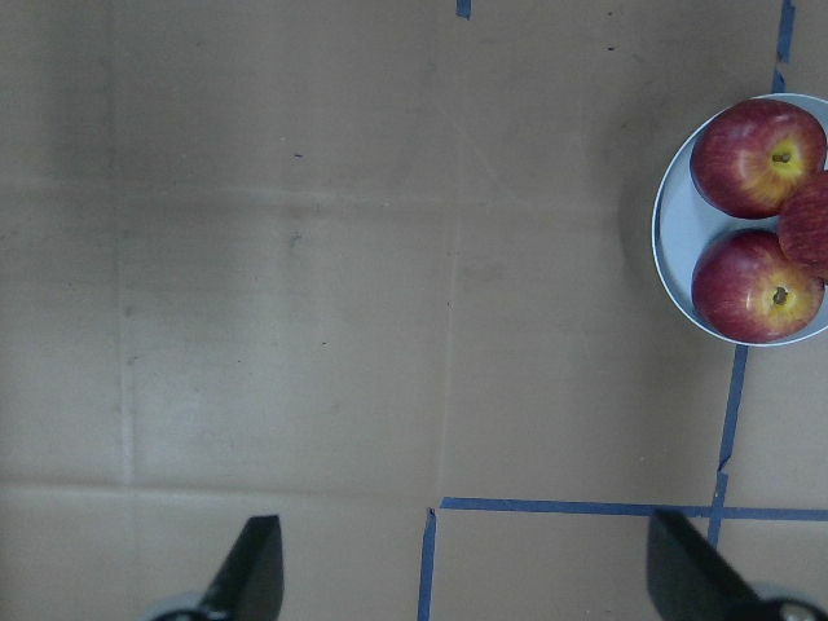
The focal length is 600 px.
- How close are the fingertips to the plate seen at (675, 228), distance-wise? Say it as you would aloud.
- Three hundred sixty-three millimetres.
